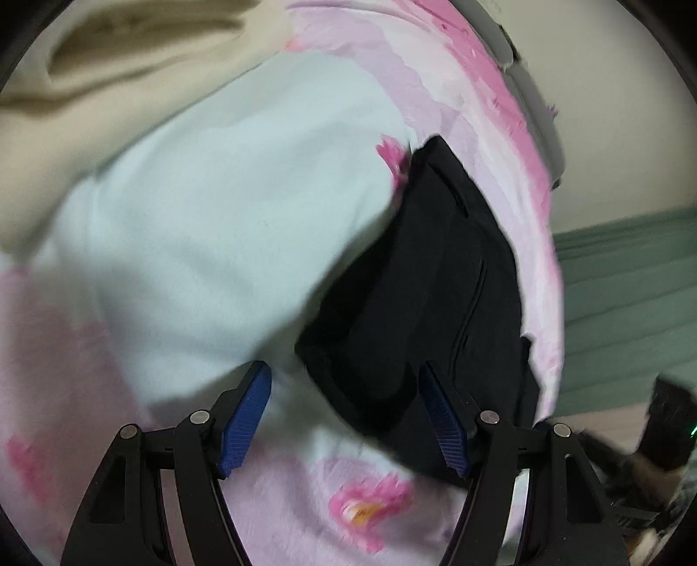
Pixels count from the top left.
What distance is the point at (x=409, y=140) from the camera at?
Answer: Maybe 18.6 centimeters.
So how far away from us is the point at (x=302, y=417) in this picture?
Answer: Maybe 11.5 centimeters.
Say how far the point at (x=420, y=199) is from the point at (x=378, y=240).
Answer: Around 4.4 centimeters, point to point.
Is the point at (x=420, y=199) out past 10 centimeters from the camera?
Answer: yes
